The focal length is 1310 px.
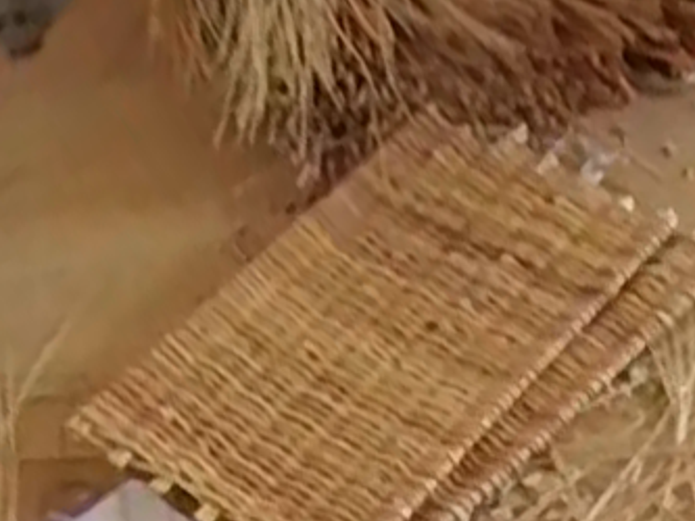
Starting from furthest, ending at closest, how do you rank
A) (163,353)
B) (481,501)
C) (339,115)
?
(339,115) > (163,353) > (481,501)

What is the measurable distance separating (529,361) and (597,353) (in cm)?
6.5

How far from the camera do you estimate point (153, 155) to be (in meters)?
1.456

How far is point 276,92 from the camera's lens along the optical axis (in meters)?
1.291

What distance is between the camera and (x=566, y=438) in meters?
1.147

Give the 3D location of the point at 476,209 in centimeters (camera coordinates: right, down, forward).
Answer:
(12.9, -5.1, 130.5)

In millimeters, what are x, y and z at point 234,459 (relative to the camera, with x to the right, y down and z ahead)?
(-100, 177, 1161)

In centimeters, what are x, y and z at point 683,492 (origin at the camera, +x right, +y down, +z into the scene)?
(28.8, 19.9, 109.6)

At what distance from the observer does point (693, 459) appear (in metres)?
1.108

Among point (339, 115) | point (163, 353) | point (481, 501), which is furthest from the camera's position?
point (339, 115)

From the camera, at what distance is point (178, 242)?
4.966ft

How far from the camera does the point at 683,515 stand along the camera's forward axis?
1084 millimetres

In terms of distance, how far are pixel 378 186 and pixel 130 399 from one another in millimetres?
338

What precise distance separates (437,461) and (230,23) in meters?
0.479

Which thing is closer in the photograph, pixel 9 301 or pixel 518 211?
pixel 518 211

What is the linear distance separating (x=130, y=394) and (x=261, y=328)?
136 millimetres

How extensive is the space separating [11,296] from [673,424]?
2.497 feet

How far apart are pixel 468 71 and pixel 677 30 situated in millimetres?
231

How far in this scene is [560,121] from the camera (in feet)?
4.640

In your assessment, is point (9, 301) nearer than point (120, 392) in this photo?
No

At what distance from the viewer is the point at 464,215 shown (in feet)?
4.293

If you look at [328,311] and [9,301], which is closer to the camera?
[328,311]

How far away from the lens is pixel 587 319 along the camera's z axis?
121.3 centimetres
